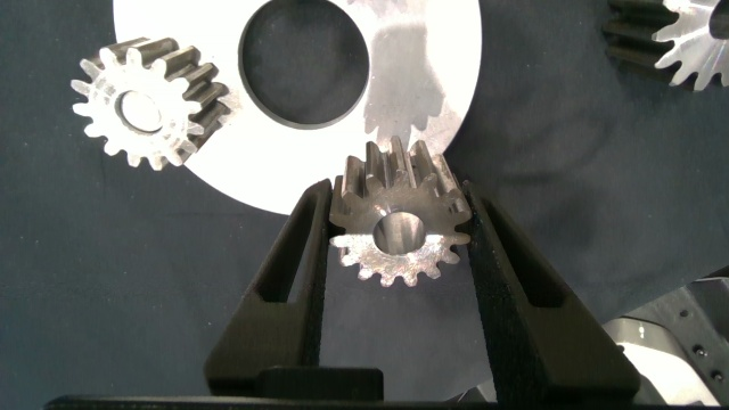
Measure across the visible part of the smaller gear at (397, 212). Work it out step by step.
True size ≈ 3.9 cm
Edges: (330, 212), (469, 212)
Size in the image = 469 - 330 = 139 px
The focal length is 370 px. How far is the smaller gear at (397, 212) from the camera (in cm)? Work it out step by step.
Distance = focal length · true size / size in the image = 370 · 3.9 / 139 = 10.4 cm
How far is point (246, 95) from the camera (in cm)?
14.9
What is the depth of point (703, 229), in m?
0.203
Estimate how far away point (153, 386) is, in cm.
25.3
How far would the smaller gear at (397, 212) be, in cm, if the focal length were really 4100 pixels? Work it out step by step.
Distance = focal length · true size / size in the image = 4100 · 3.9 / 139 = 115.0 cm
